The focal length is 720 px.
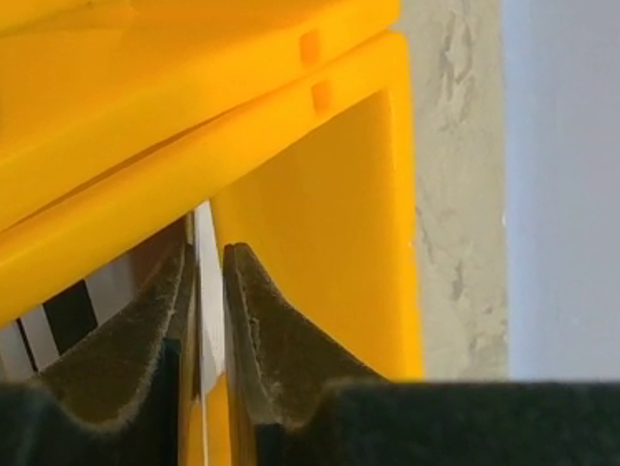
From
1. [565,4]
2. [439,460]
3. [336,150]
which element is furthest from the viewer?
[565,4]

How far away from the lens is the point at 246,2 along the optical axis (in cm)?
15.0

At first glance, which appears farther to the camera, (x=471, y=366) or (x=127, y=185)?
(x=471, y=366)

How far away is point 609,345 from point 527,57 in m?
0.20

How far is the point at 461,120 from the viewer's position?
0.39 metres

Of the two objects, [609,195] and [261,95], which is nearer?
[261,95]

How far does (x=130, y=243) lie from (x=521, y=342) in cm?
47.8

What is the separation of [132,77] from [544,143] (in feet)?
1.33

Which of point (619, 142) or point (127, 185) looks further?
point (619, 142)

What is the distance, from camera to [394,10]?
0.15m

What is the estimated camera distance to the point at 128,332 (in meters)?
0.09

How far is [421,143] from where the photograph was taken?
0.35 metres

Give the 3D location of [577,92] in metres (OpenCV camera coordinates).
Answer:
(0.156, -0.084, 0.444)

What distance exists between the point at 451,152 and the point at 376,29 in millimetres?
242

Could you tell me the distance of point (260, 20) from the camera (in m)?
0.13

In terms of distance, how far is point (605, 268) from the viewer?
1.603ft

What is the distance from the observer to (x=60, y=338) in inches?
6.72

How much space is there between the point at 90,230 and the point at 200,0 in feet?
0.27

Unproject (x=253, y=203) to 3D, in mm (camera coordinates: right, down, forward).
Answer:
(-15, -8, 192)

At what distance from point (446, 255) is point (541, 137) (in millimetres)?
122

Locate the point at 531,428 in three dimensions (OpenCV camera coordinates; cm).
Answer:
(1.0, 0.9, 3.5)

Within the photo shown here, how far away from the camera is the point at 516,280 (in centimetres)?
51.7

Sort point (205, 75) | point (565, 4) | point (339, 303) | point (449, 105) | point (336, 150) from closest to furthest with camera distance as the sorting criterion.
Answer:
1. point (205, 75)
2. point (336, 150)
3. point (339, 303)
4. point (449, 105)
5. point (565, 4)
